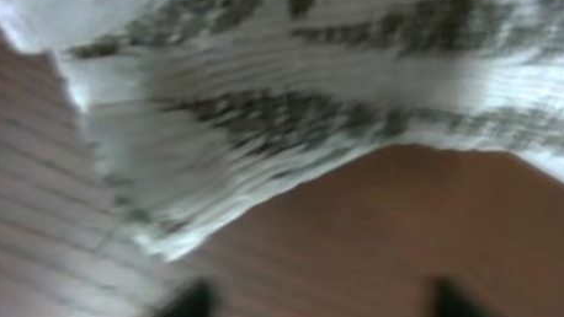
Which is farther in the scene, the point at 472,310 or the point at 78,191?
the point at 78,191

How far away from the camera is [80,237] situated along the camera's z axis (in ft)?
0.435

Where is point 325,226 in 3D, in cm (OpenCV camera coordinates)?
(1.7, 2.6, 15.5)

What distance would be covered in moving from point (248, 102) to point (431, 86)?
0.068m

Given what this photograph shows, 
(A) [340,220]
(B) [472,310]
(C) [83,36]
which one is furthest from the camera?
(A) [340,220]

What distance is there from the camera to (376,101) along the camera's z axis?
0.141 metres

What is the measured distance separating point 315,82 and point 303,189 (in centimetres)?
4.0

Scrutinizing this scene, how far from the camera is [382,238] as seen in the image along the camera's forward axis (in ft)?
0.535

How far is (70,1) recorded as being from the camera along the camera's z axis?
10.3cm

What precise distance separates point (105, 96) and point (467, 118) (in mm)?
128

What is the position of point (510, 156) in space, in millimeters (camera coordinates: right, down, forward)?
(102, -1, 169)

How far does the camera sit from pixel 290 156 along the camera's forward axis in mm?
137

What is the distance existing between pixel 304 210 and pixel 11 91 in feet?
0.323

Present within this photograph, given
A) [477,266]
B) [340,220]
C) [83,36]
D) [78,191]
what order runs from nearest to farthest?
[83,36] → [78,191] → [340,220] → [477,266]

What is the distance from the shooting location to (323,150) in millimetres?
140

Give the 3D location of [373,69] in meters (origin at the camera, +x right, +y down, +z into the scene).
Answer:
(0.032, -0.031, 0.136)

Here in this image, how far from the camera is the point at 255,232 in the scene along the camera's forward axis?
0.486ft

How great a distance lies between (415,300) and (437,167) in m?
0.062

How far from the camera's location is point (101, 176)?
128 mm

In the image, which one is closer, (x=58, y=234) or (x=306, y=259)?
(x=58, y=234)

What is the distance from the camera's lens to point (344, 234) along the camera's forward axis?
0.158m

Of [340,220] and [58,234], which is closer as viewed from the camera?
[58,234]

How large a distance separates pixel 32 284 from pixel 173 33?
0.299ft
